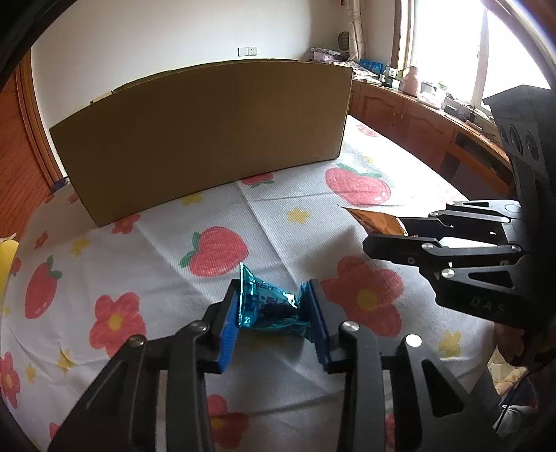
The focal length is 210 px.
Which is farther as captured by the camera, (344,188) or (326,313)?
(344,188)

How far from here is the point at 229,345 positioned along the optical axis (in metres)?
0.08

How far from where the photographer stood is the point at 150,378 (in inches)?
2.09

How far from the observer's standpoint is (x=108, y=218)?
172 mm

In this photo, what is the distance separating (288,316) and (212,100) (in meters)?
0.17

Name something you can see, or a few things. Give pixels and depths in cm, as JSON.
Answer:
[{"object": "blue foil snack packet", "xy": [267, 309], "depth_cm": 10.2}, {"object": "strawberry-print cloth", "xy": [146, 243], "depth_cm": 16.0}, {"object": "cardboard box", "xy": [208, 138], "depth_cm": 17.2}]

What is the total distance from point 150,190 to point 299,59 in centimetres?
217.5

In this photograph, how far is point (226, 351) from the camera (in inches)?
2.80

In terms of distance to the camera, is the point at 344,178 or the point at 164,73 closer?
the point at 344,178

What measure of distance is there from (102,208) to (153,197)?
2.33 inches

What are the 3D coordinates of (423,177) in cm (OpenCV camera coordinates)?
(21.2, -7.6, 24.8)

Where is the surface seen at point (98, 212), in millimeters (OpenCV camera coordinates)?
(-181, -18, 161)

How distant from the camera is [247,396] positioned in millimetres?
88

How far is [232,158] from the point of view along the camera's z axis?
199 millimetres

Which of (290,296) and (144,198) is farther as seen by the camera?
(144,198)

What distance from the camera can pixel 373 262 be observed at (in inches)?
5.94

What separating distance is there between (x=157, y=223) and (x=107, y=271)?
2.60 inches

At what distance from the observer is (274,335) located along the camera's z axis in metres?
0.12
